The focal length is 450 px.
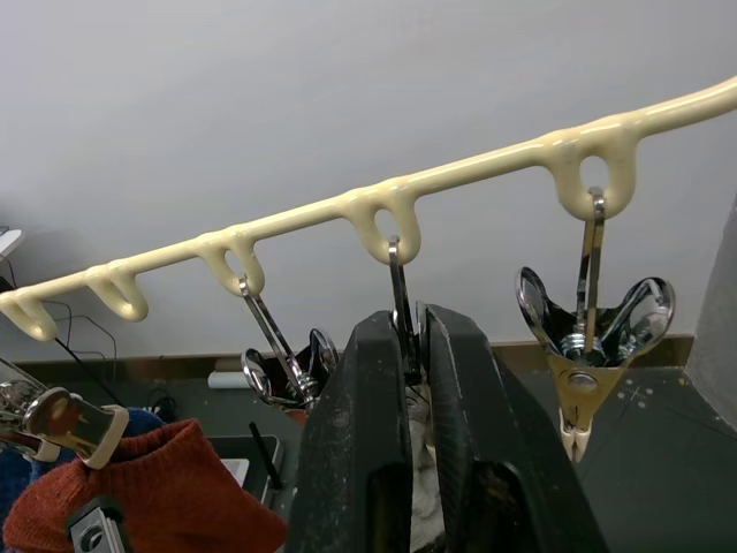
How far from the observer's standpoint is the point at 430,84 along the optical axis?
745mm

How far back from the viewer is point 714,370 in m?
0.908

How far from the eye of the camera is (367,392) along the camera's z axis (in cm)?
6.9

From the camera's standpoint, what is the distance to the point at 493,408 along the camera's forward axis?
6.7 centimetres

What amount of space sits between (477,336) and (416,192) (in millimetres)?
40

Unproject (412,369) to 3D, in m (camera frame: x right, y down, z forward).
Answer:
(0.009, 0.021, 0.099)

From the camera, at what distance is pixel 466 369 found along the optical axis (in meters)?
0.074

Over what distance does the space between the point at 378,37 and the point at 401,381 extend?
0.753 metres

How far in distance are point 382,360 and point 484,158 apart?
0.055 metres

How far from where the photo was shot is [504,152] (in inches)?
4.00

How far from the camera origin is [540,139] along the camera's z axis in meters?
0.100

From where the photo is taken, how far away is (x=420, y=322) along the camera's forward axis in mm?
102

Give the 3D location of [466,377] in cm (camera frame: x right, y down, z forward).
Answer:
(1.6, 1.7, 7.2)

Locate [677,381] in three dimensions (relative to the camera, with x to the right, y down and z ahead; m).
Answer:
(0.677, 0.240, 0.979)

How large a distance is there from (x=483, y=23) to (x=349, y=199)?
708mm

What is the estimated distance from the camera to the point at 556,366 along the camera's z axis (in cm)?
12.9

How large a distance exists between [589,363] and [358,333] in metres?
0.073
